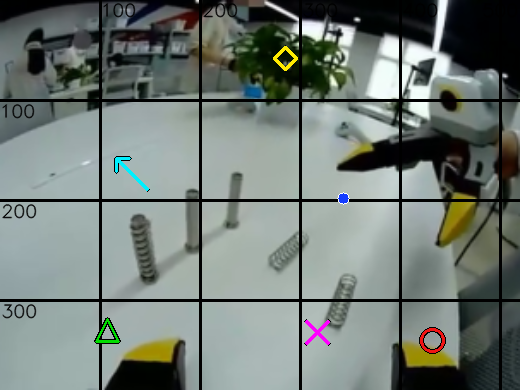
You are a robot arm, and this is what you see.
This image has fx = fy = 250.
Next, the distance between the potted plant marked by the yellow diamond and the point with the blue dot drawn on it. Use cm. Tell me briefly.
Best guess: 49.1 centimetres.

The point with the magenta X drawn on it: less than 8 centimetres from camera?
No

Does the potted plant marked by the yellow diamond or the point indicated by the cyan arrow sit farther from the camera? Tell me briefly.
I'd go with the potted plant marked by the yellow diamond.

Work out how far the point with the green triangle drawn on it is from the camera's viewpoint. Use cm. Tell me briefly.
Close to 13.3 centimetres.

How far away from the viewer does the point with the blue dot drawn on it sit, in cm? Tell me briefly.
The point with the blue dot drawn on it sits about 36.4 centimetres away.

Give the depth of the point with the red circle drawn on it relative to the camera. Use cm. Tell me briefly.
Approximately 14.8 centimetres.

